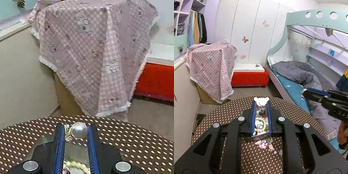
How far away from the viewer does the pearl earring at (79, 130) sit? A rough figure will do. About 13 centimeters.
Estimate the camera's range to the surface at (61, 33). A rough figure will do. About 108 centimeters.
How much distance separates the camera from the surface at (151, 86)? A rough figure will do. About 143 centimeters.
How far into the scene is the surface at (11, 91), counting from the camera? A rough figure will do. About 103 centimeters.
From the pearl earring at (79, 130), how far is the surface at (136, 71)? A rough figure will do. About 127 centimeters.
